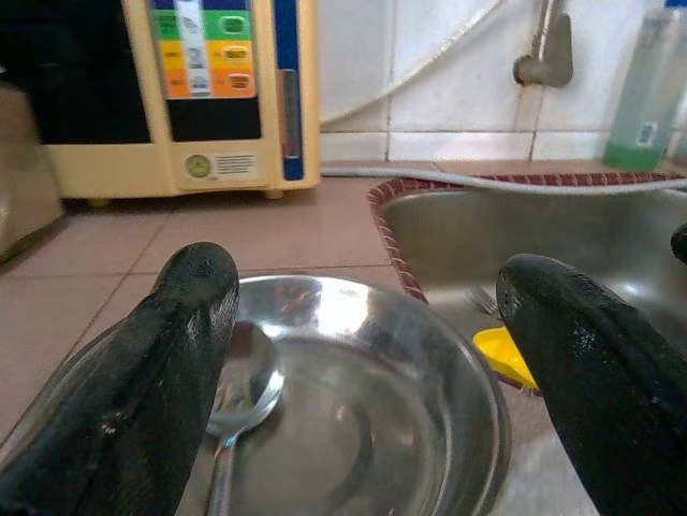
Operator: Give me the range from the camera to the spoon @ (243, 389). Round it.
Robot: Roughly 19 cm
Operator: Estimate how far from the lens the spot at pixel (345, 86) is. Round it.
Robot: Roughly 48 cm
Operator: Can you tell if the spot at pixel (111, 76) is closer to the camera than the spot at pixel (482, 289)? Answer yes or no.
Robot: Yes
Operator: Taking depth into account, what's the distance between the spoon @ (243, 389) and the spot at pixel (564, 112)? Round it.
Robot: Roughly 53 cm
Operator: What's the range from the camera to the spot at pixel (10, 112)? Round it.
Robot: Roughly 27 cm
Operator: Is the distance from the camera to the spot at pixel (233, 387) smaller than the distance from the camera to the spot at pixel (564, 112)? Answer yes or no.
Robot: Yes
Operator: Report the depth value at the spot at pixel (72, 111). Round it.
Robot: Roughly 31 cm
